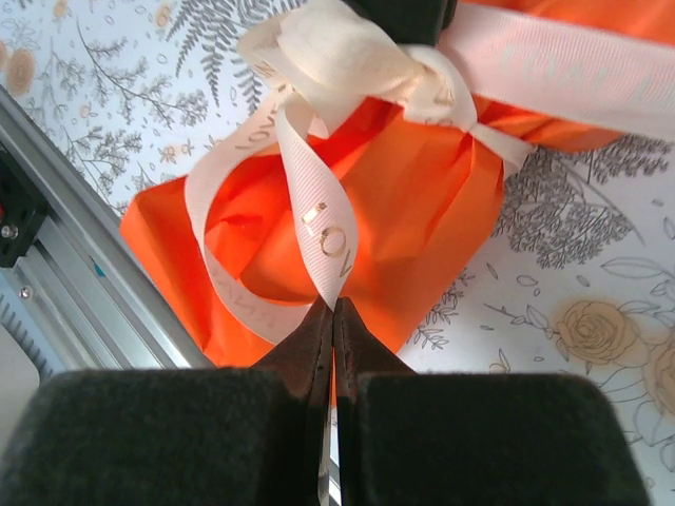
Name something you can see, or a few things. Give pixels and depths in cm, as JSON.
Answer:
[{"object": "ribbon", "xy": [315, 199], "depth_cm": 11.2}]

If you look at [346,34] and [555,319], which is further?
[555,319]

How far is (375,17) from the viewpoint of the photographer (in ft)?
0.394

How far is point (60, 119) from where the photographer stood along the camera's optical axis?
326mm

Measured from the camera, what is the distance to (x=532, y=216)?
187 millimetres

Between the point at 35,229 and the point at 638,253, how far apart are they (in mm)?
403

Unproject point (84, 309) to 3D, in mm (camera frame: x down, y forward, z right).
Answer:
(44, 310, -192)

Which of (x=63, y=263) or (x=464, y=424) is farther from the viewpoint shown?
(x=63, y=263)

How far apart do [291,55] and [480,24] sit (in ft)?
0.196

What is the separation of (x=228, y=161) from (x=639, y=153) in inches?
6.61

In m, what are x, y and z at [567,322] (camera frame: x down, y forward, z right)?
(0.031, 0.180, 0.100)

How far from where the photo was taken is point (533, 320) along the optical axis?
185mm

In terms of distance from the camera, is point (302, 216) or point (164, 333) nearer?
point (302, 216)

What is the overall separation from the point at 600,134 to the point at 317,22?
0.344ft

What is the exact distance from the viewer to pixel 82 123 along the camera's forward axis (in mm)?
315

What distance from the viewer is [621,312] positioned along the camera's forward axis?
6.76 inches

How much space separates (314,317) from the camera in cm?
11.7

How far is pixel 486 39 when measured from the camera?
0.423 ft
